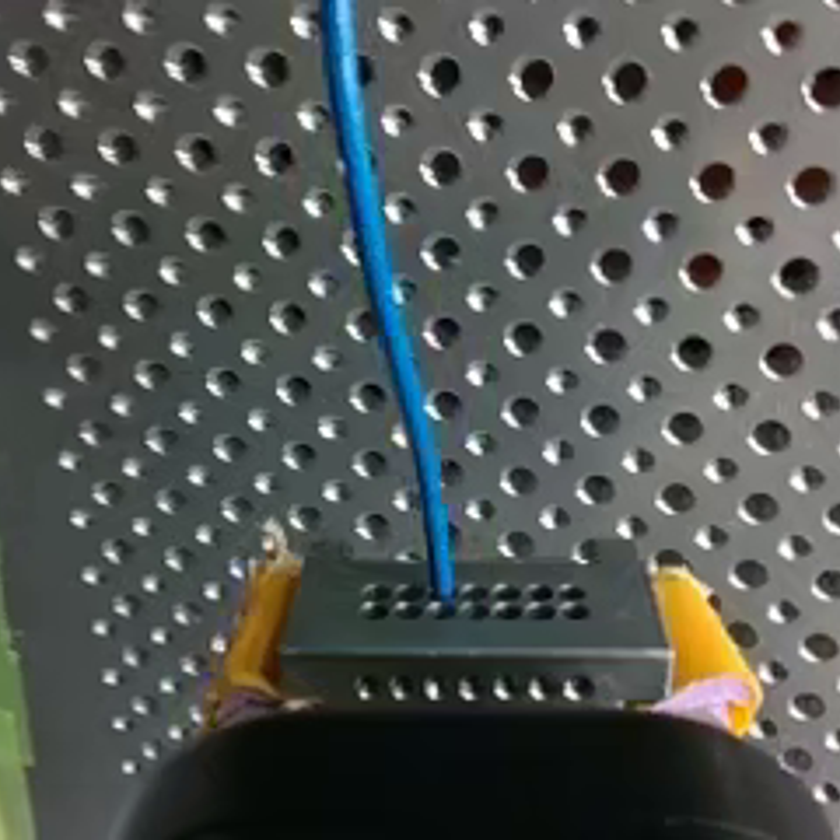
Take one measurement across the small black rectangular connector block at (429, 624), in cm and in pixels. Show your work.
Actual size: about 3.9 cm
Endpoints: (288, 624), (659, 624)
Size in pixels = 659 - 288 = 371 px
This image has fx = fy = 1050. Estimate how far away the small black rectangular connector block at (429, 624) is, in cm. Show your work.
Depth = focal length * actual size / size in pixels = 1050 * 3.9 / 371 = 11.0 cm
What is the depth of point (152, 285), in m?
0.27
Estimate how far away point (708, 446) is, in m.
0.26
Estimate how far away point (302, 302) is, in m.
0.26
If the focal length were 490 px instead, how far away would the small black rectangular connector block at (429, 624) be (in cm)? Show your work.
Depth = focal length * actual size / size in pixels = 490 * 3.9 / 371 = 5.2 cm
